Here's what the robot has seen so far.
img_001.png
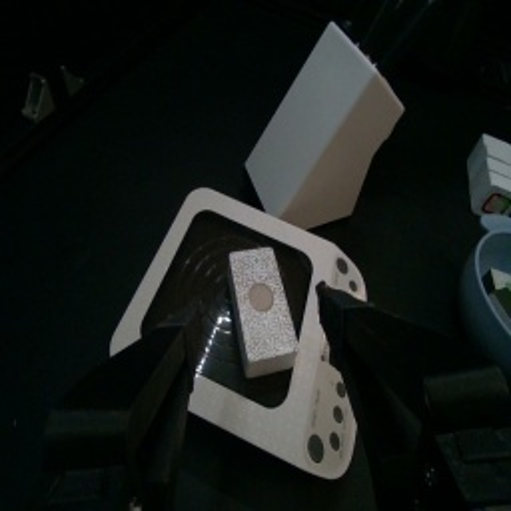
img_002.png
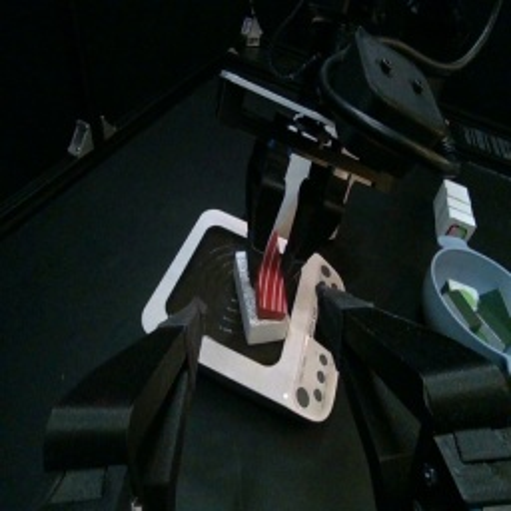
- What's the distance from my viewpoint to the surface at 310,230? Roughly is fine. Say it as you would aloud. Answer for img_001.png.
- thirty-three centimetres
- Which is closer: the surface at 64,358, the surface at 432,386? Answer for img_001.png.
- the surface at 432,386
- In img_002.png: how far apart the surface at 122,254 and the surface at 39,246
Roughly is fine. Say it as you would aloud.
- nine centimetres
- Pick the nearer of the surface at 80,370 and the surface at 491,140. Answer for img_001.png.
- the surface at 80,370
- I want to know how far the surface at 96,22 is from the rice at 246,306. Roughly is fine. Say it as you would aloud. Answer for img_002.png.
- thirty-six centimetres
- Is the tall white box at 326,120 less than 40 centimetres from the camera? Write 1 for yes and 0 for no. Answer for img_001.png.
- 1
